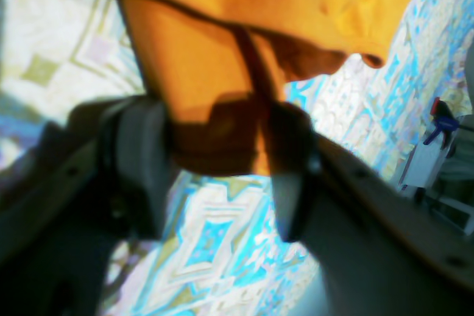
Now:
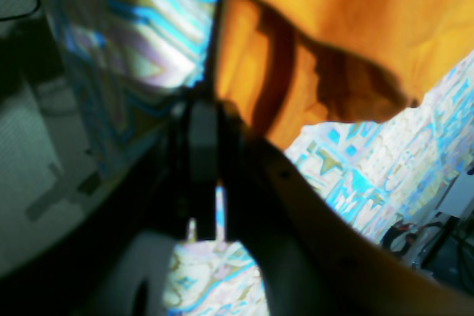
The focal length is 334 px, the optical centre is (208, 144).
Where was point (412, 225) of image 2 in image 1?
hidden
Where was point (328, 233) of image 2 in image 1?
on the gripper
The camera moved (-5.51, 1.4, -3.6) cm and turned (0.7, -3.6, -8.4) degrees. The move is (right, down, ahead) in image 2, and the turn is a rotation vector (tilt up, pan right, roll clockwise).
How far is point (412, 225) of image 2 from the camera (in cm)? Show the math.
In image 1: hidden, so can't triangulate
Estimated depth: about 58.0 cm
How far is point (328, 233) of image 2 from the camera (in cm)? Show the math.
In image 1: it moves with the camera, so can't triangulate
Estimated depth: about 6.4 cm
